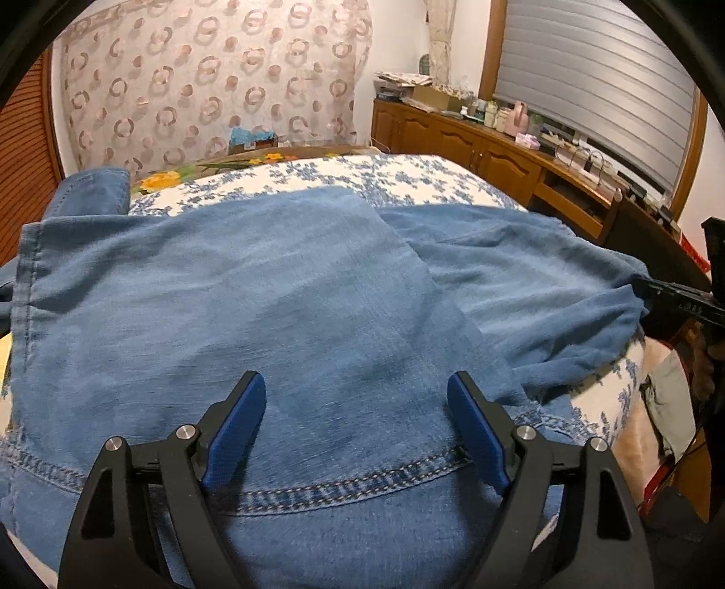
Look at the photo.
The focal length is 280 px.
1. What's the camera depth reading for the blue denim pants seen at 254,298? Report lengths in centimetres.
Looks like 14.8 centimeters.
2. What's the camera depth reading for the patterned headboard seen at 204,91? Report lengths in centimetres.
Looks like 121.8 centimeters.
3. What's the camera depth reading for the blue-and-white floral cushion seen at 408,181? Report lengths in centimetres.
Looks like 34.5 centimeters.
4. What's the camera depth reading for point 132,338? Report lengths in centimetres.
Looks like 11.5 centimeters.
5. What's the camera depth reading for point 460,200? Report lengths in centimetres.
Looks like 32.4 centimeters.
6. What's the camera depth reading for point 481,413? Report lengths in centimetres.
Looks like 8.2 centimeters.
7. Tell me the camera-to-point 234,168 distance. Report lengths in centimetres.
102.7 centimeters or so.
